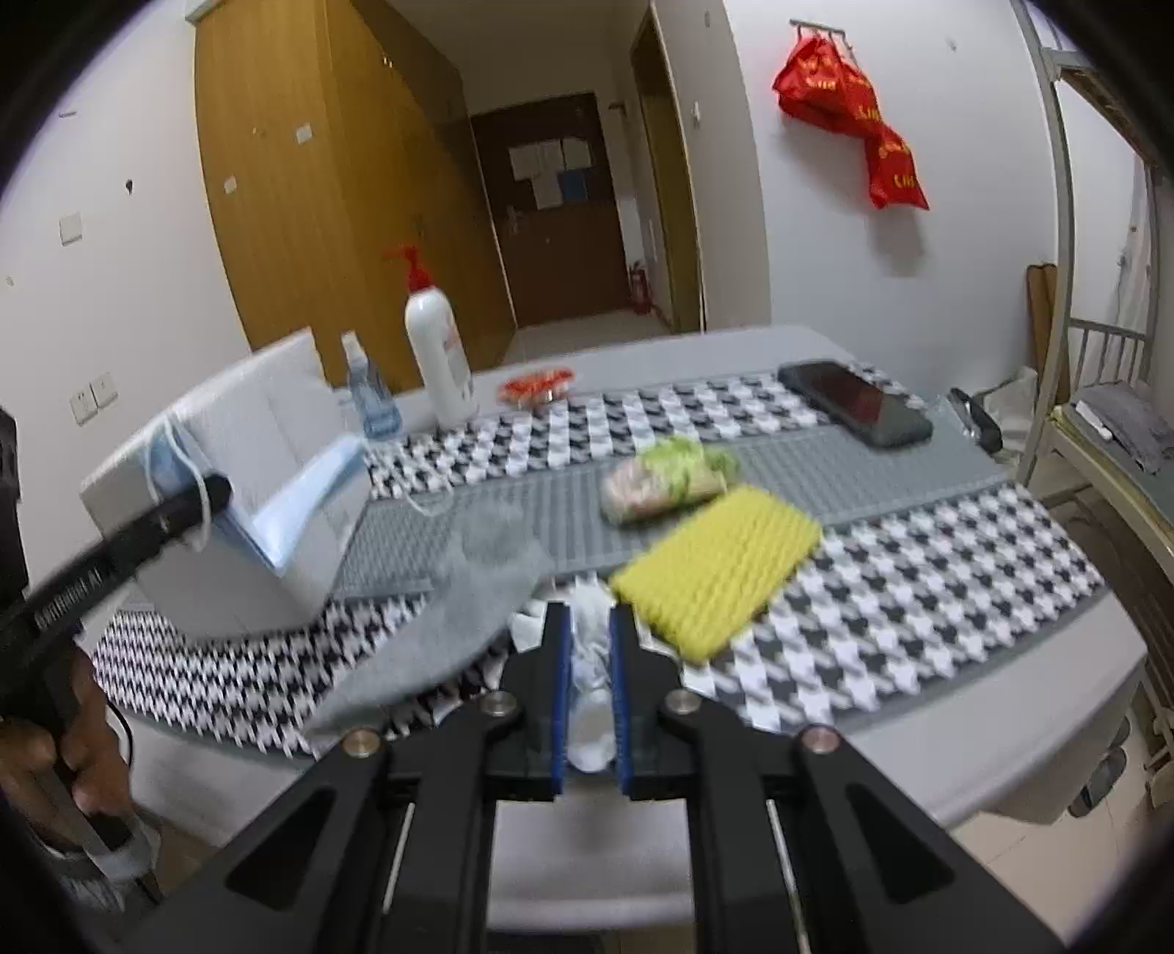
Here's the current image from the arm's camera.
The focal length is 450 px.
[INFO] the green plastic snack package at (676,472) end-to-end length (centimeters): 9
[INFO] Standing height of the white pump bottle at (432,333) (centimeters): 15
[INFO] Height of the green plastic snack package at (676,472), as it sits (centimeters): 3
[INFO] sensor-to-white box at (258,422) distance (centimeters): 22
